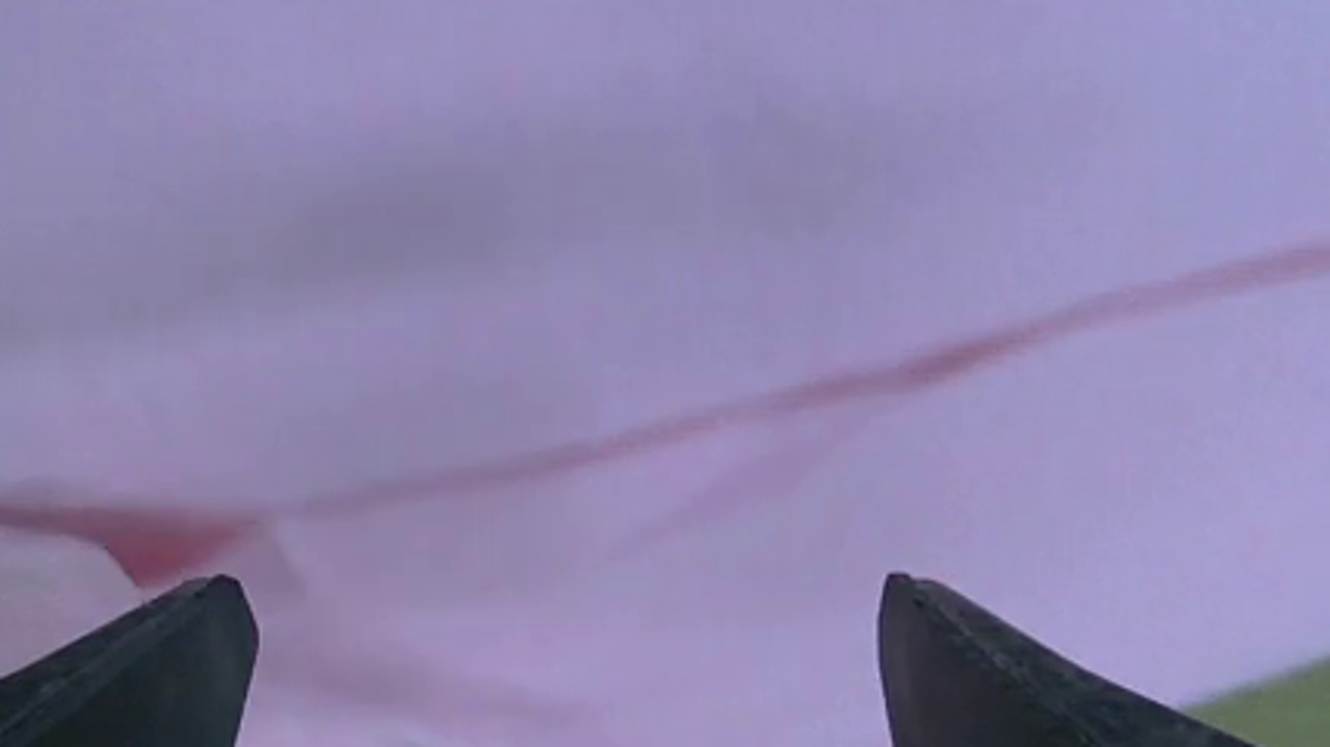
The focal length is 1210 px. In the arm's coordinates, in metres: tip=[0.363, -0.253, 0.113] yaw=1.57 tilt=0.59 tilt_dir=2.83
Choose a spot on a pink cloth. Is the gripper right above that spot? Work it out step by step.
Pink cloth: at (634, 112)
Spot straight below the gripper: (483, 400)
Offset right in the image ≈ 0.029 m
Offset up in the image ≈ 0.054 m
Image right, in the arm's axes = (cos(yaw), sin(yaw)) = (cos(1.57), sin(1.57)) = (0.001, 1.000)
Image up, in the arm's axes = (-sin(yaw), cos(yaw)) = (-1.000, 0.001)
Move = offset right × image right + offset up × image up = 0.029 × (0.001, 1.000) + 0.054 × (-1.000, 0.001) = (-0.054, 0.029) m
Goal = tip + move = (0.363, -0.253) + (-0.054, 0.029) = (0.309, -0.224) m
Length of the move = √((-0.054)² + 0.029²) = 0.061 m
Lined up (within 0.02 m)? 0.061 ≥ 0.02, so no
